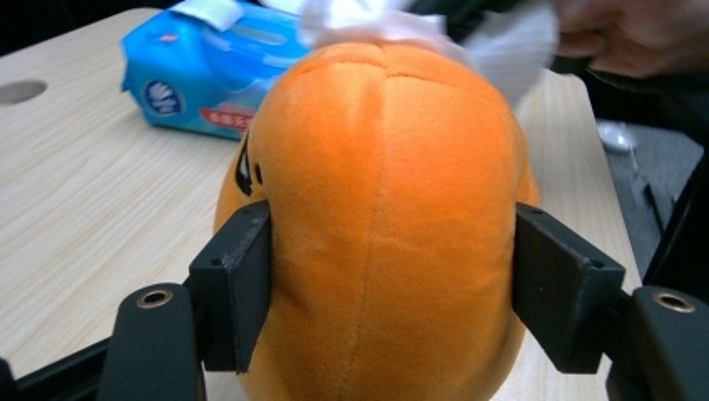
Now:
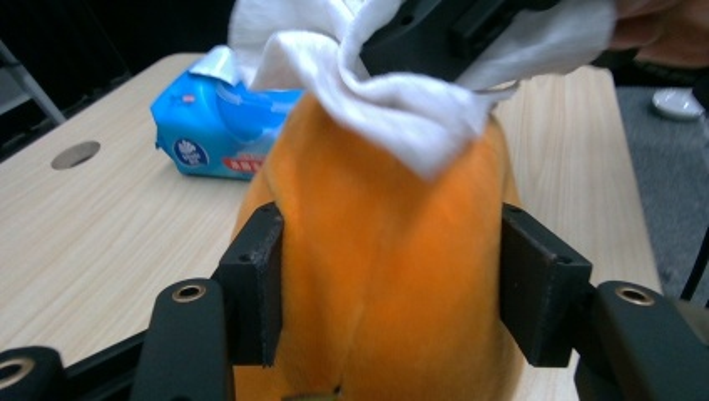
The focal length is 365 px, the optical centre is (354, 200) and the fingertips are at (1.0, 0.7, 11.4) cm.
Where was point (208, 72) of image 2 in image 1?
[193, 13]
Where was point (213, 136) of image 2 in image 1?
[194, 80]
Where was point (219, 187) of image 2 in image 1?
[192, 142]
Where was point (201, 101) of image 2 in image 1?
[183, 42]
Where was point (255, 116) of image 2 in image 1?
[244, 65]
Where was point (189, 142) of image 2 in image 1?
[164, 86]
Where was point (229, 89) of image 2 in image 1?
[217, 34]
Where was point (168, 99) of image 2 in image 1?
[143, 36]
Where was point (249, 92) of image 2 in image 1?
[240, 40]
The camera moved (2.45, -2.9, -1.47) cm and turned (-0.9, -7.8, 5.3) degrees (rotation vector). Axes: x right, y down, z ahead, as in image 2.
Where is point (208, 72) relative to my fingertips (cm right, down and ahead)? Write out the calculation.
Same point in image 1: (193, 13)
Lens distortion: small
Without the rotation = (193, 13) rotated by (0.9, 7.8, -5.3) degrees = (233, 28)
Disparity in y = 28 − 72 = -44 px
Pixels from centre = 28 − 200 = -172 px
Depth = (focal length × move down − pixels from centre × move ahead) / disparity = (365 × (-2.9) − (-172) × (-1.47)) / (-44) = (-1058.5 − 252.84) / (-44) = -1311.34 / (-44) = 29.8 cm
Right of the camera ≈ -12.1 cm
Down from the camera ≈ -10.6 cm
From the fingertips = (right, down, depth) − fingertips = (-12.1, -10.6, 29.8) − (1.0, 0.7, 11.4) = (-13.1, -11.3, 18.4) cm
Between the fingers? no
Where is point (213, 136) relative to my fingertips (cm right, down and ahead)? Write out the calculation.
Same point in image 1: (194, 80)
Lens distortion: small
Without the rotation = (194, 80) rotated by (0.9, 7.8, -5.3) degrees = (240, 92)
Disparity in y = 92 − 136 = -44 px
Pixels from centre = 92 − 200 = -108 px
Depth = (focal length × move down − pixels from centre × move ahead) / disparity = (365 × (-2.9) − (-108) × (-1.47)) / (-44) = (-1058.5 − 158.76) / (-44) = -1217.26 / (-44) = 27.7 cm
Right of the camera ≈ -10.8 cm
Down from the camera ≈ -5.0 cm
From the fingertips = (right, down, depth) − fingertips = (-10.8, -5.0, 27.7) − (1.0, 0.7, 11.4) = (-11.8, -5.7, 16.3) cm
Between the fingers? no
